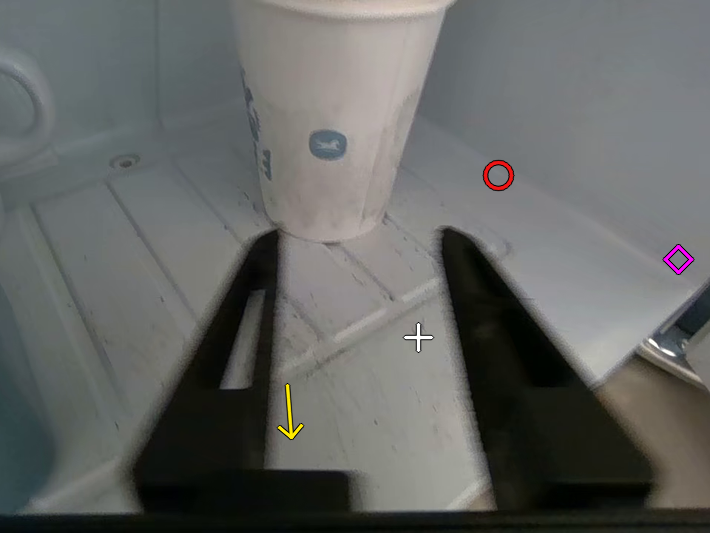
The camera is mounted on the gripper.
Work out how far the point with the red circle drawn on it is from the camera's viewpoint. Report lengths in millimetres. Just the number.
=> 222
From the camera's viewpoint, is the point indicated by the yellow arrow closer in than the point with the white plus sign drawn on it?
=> yes
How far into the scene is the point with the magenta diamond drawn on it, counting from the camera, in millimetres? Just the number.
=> 180
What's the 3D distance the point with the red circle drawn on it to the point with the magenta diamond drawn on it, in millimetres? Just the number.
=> 77
